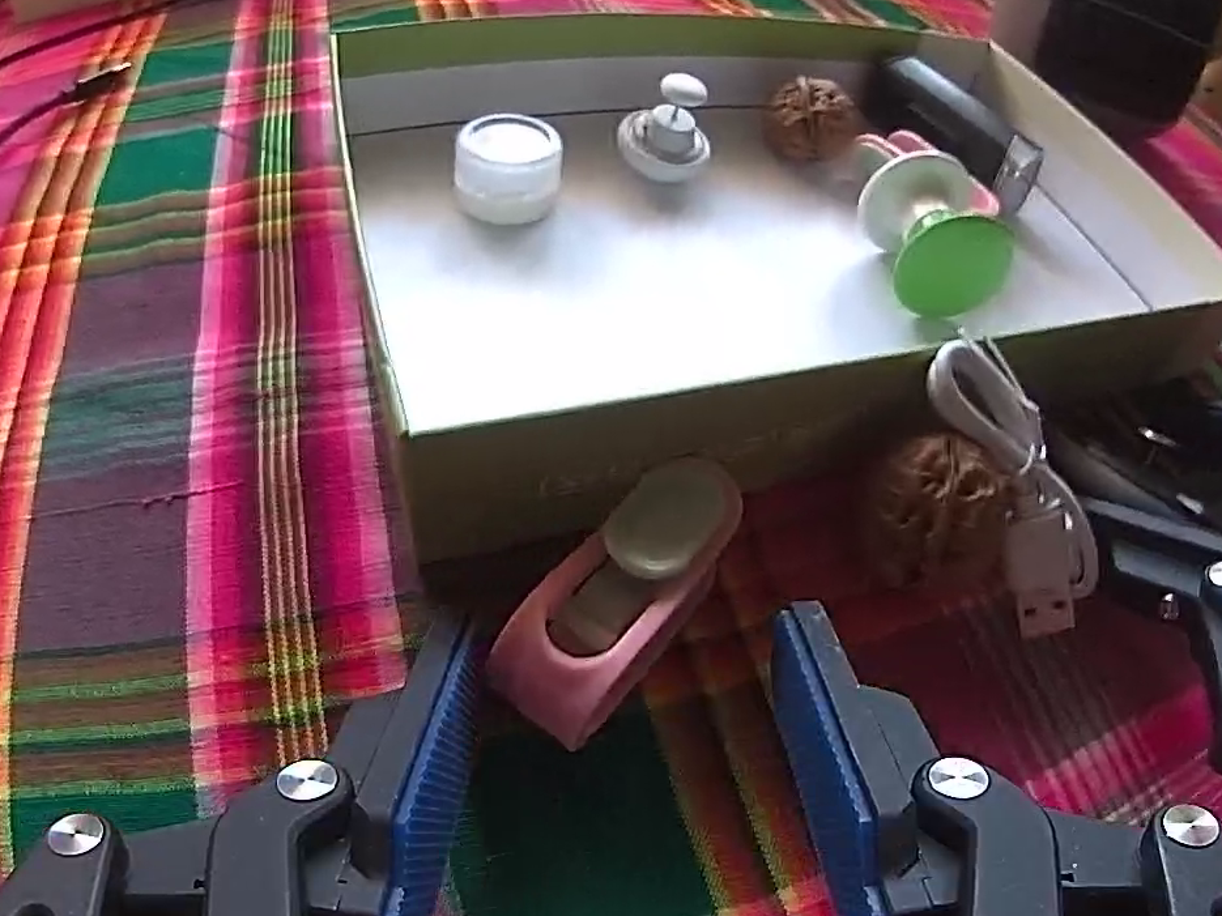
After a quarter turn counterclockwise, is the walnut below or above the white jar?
above
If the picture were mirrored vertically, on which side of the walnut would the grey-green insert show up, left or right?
left
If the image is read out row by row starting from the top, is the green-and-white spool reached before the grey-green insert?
yes
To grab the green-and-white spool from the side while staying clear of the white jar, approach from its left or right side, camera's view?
right
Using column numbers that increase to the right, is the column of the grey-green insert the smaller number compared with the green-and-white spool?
yes
